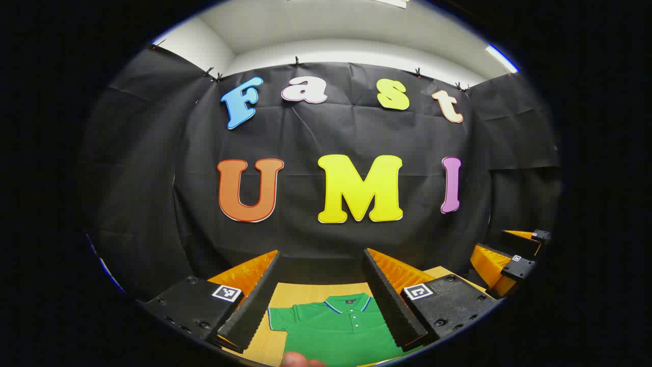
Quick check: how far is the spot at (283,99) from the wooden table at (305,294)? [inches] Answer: About 38.5 in
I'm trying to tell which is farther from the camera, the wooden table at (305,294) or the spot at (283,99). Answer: The spot at (283,99)
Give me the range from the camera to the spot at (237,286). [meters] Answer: About 0.074 m
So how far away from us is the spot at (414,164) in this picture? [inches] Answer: About 24.3 in
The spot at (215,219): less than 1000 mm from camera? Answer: Yes
